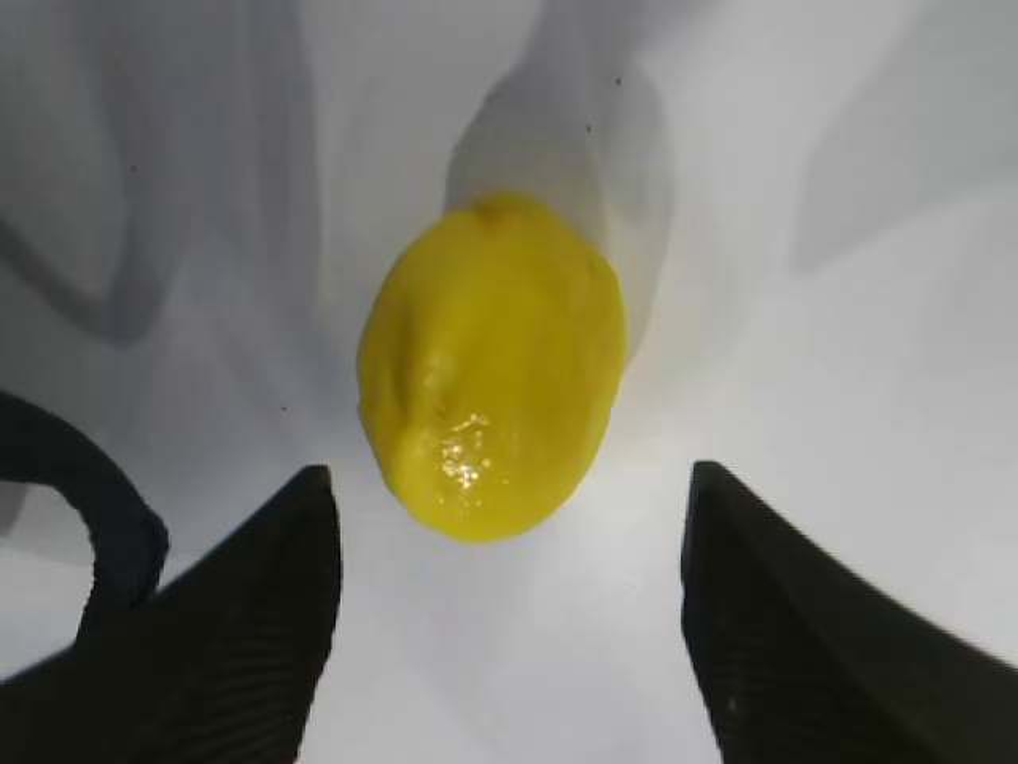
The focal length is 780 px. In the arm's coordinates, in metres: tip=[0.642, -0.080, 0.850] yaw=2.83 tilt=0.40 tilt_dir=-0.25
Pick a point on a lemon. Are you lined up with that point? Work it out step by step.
Lemon: pixel (490, 365)
Where the gripper would land: (556, 436)
Gap right in the picture ≈ -0.012 m
Gap up in the picture ≈ 0.014 m
Picture right, in the arm's axes = (cos(yaw), sin(yaw)) = (cos(2.83), sin(2.83)) = (-0.952, 0.307)
Picture up, in the arm's axes = (-sin(yaw), cos(yaw)) = (-0.307, -0.952)
Move = gap right · picture right + gap up · picture up = -0.012 · (-0.952, 0.307) + 0.014 · (-0.307, -0.952) = (0.007, -0.017) m
Goal = tip + move = (0.642, -0.080) + (0.007, -0.017) = (0.649, -0.097) m
Length of the move = √(0.007² + (-0.017)²) = 0.018 m
Lined up (within 0.02 m)? 0.018 < 0.02, so yes
